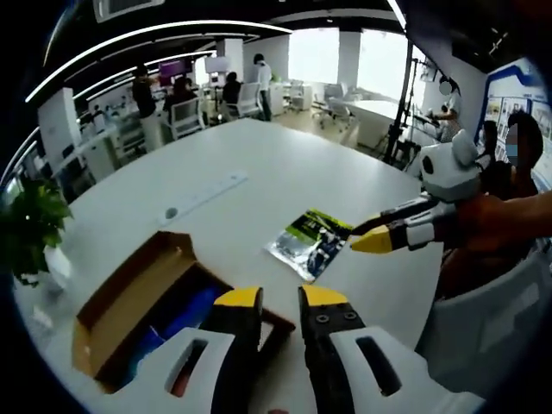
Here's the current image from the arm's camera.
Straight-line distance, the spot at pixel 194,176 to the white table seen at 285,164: 30.6cm.
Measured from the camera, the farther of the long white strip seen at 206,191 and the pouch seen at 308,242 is the long white strip.
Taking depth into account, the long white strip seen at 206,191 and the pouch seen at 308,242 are 32.0cm apart.
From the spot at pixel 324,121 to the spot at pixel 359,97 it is 100.8cm.
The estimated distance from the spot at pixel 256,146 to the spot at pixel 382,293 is 66.6cm.
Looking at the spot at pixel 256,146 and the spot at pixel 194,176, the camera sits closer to the spot at pixel 194,176.
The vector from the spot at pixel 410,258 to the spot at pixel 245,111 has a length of 308.1cm.
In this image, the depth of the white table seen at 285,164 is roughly 60.2cm.
